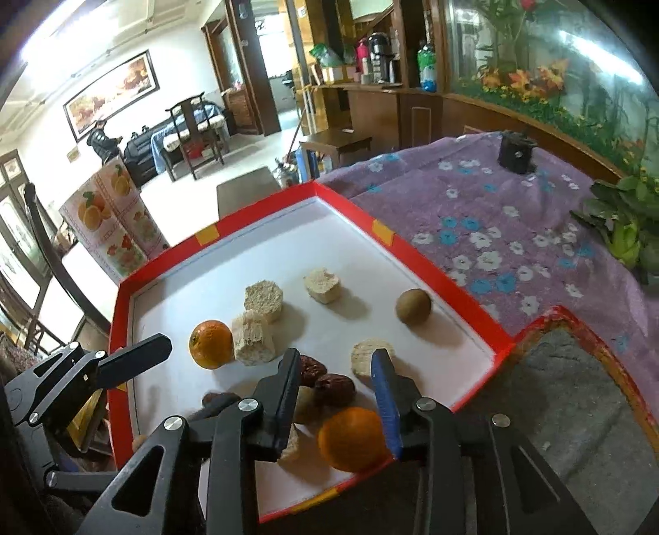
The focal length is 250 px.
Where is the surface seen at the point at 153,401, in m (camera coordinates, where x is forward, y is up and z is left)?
(0.148, -0.085, 0.140)

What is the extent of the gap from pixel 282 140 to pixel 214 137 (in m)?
0.85

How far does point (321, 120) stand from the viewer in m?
1.70

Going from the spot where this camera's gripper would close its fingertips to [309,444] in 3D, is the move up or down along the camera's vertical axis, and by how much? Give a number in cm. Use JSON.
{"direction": "down", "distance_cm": 5.0}

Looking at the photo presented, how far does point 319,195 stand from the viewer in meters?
0.28

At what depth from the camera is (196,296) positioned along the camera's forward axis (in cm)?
21.4

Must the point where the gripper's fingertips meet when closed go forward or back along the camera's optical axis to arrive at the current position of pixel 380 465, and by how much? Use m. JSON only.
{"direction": "back", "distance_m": 0.036}

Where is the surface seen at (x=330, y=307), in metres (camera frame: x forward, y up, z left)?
(0.183, -0.011, 0.001)

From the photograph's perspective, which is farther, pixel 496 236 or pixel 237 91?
pixel 237 91

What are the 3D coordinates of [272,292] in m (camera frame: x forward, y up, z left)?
(0.179, 0.000, 0.043)

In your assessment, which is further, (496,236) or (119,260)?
(119,260)

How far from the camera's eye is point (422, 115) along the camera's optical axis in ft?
3.47

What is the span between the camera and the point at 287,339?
0.17 m

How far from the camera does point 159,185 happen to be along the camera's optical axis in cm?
262.4

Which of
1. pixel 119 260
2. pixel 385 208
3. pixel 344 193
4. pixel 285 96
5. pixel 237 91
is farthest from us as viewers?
pixel 285 96

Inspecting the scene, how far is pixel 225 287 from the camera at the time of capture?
21.4 centimetres

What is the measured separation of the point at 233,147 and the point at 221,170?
2.907 feet

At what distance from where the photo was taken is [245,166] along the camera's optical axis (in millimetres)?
2313

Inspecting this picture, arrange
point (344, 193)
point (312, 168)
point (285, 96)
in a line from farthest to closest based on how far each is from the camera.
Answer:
point (285, 96)
point (312, 168)
point (344, 193)

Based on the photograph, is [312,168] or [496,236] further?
[312,168]

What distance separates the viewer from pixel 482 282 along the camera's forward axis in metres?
0.19

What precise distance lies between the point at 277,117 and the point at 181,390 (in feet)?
12.40

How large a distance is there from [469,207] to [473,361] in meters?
0.19

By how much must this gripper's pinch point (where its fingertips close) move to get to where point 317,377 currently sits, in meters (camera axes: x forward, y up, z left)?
(0.005, -0.011, 0.009)

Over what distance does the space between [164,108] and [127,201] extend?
169.50 inches

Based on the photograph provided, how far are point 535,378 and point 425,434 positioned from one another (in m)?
0.12

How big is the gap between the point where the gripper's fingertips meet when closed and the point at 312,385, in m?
0.02
